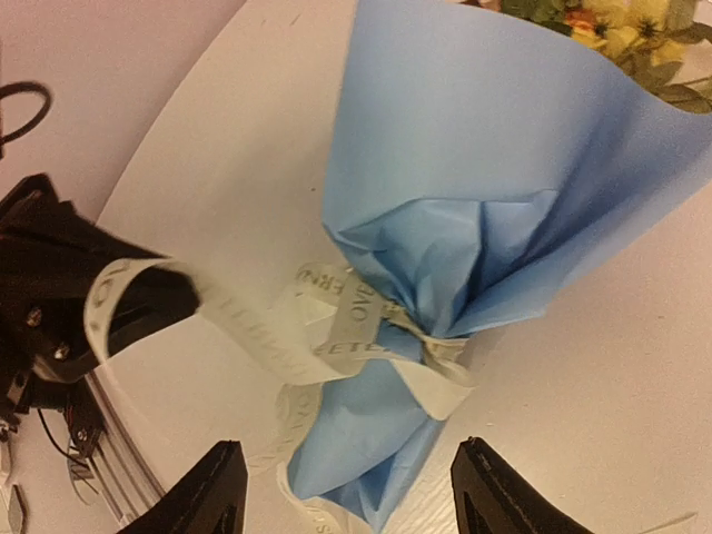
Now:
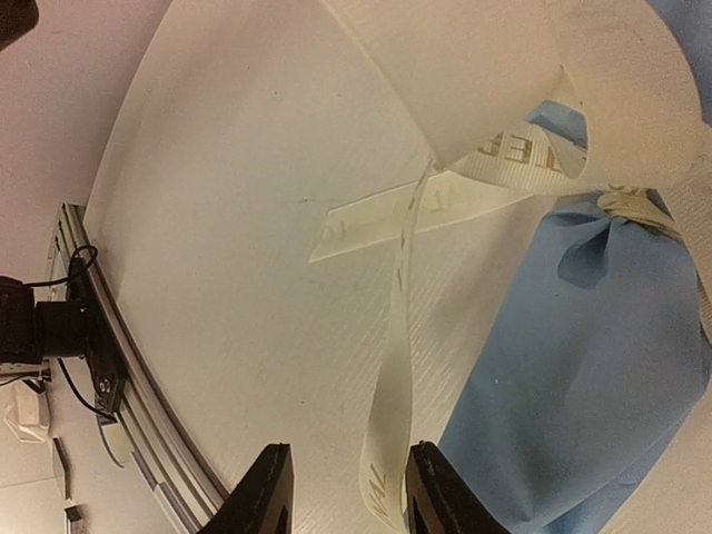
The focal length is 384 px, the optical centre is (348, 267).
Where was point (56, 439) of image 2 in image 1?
[15, 486]
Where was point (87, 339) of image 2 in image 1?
[68, 396]
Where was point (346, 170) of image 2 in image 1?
[274, 295]
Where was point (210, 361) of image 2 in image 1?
[175, 417]
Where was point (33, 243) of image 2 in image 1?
hidden
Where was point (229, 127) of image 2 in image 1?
[197, 250]
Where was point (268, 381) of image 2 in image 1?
[218, 431]
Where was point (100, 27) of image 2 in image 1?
[94, 135]
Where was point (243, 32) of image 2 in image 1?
[209, 174]
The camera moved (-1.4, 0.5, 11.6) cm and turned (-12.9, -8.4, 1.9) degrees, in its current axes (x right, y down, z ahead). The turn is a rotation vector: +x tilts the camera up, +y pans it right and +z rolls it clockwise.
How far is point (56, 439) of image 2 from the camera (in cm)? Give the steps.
Same point in image 1: (15, 486)
Lens distortion: too large to triangulate
Depth by eye ≈ 50.6 cm
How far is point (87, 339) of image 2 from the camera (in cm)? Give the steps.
Same point in image 1: (68, 396)
Lens distortion: too large to triangulate
Depth by eye ≈ 34.3 cm
